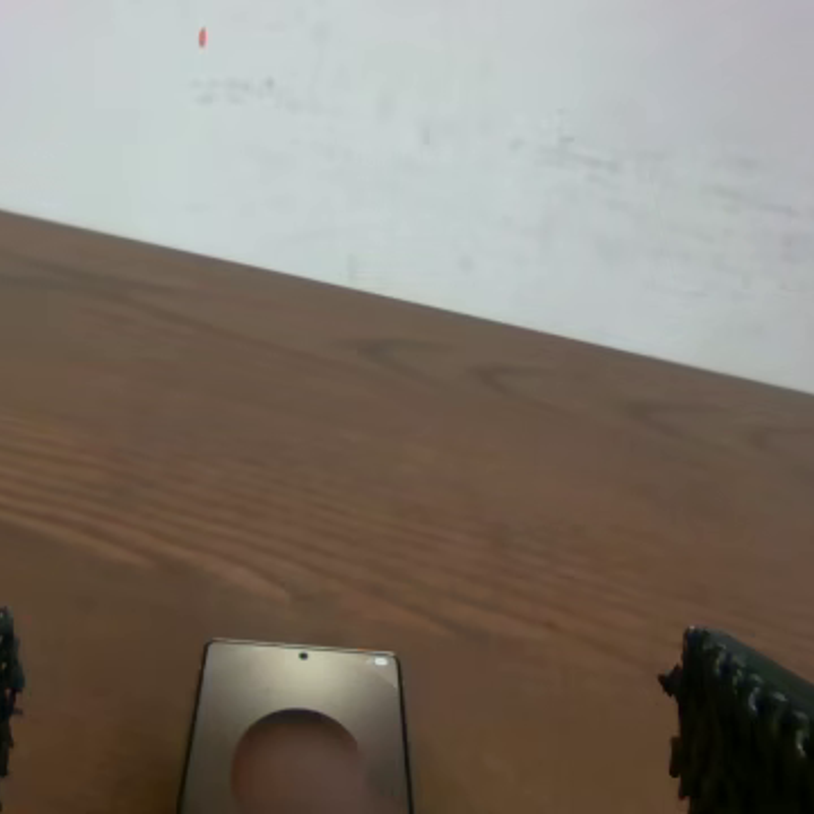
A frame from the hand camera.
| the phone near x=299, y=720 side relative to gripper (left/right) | left |
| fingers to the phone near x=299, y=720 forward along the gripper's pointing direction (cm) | 12.2 |
